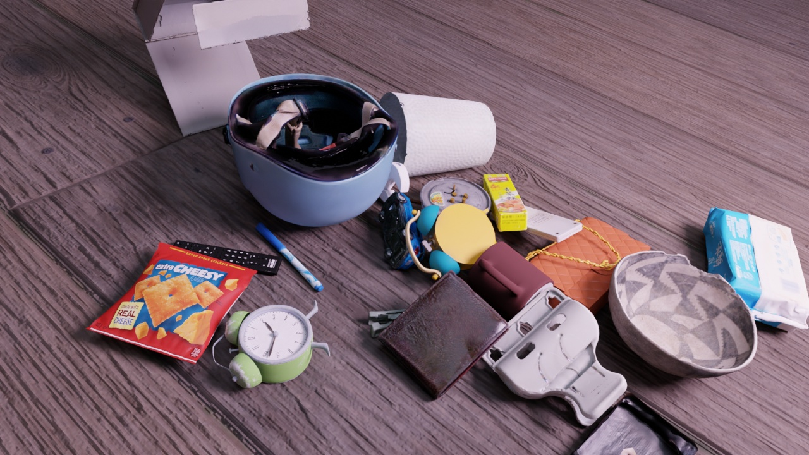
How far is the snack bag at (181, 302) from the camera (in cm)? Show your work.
Edges: (87, 327), (255, 271)
Real size parallel to the image plane: about 20.4 cm
Size in pixels = sqrt((255 - 87)^2 + (327 - 271)^2) = 177 px
Focal length: about 580 px
Depth = focal length * real size / size in pixels = 580 * 20.4 / 177 = 66.8 cm
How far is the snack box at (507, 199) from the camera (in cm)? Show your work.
Edges: (497, 173), (516, 231)
Real size parallel to the image plane: about 9.0 cm
Size in pixels = sqrt((516 - 497)^2 + (231 - 173)^2) = 61 px
Depth = focal length * real size / size in pixels = 580 * 9.0 / 61 = 85.6 cm
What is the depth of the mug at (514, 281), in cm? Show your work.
Edges: (481, 254), (529, 300)
Real size parallel to the image plane: about 8.3 cm
Size in pixels = sqrt((529 - 481)^2 + (300 - 254)^2) = 66 px
Depth = focal length * real size / size in pixels = 580 * 8.3 / 66 = 72.9 cm
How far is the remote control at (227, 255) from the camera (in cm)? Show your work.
Edges: (173, 244), (281, 262)
Real size parallel to the image plane: about 14.1 cm
Size in pixels = sqrt((281 - 173)^2 + (262 - 244)^2) = 109 px
Depth = focal length * real size / size in pixels = 580 * 14.1 / 109 = 75.0 cm
